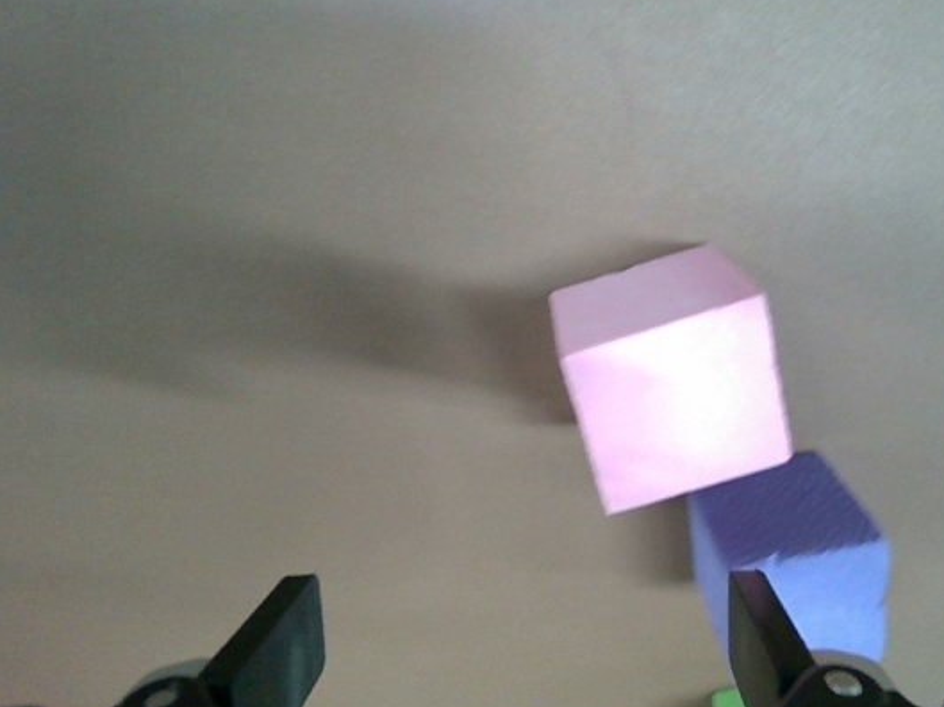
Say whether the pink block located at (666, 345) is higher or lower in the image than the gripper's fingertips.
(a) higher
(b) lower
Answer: a
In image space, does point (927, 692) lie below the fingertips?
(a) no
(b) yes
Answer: b
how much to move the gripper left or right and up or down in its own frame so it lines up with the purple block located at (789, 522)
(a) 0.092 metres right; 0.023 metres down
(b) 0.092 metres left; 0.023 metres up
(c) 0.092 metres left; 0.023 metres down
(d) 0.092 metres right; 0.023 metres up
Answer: a
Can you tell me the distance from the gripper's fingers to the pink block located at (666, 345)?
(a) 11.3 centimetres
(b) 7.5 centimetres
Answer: b
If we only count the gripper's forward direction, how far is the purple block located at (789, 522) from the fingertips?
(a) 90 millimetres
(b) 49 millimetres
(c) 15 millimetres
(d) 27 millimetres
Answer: a
